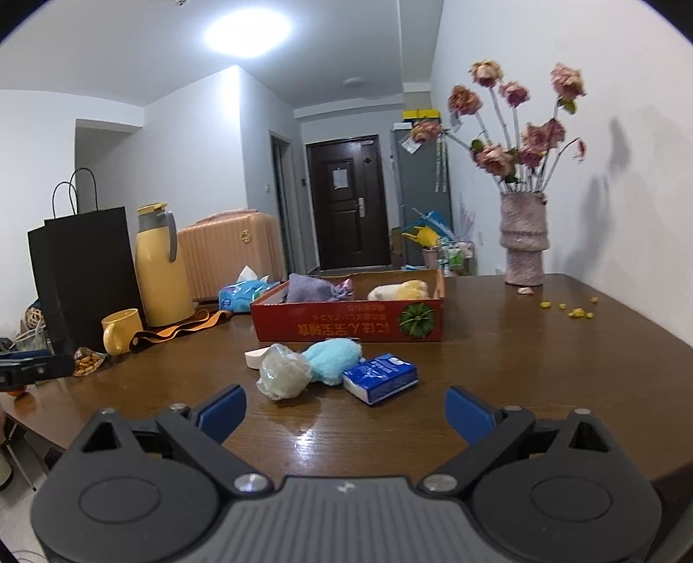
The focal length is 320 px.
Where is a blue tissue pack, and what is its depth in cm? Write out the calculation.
Position in the image: (381, 378)
Edges: (348, 391), (410, 362)
Apparent span = √((410 - 348)² + (391 - 362)²) = 68 px
Physical span ≈ 8.1 cm
Depth = focal length × physical span / apparent span = 320 × 8.1 / 68 = 38.1 cm
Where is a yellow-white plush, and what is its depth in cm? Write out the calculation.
Position in the image: (400, 289)
Edges: (370, 291), (427, 289)
Apparent span = √((427 - 370)² + (291 - 289)²) = 57 px
Physical span ≈ 11.3 cm
Depth = focal length × physical span / apparent span = 320 × 11.3 / 57 = 63.4 cm
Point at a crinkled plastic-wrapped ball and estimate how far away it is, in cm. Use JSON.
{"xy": [283, 377], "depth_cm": 36.3}
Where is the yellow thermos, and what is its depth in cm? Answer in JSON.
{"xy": [157, 266], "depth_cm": 68.9}
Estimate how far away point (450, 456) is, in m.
0.255
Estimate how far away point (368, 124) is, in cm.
442.9
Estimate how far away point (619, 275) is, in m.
0.551
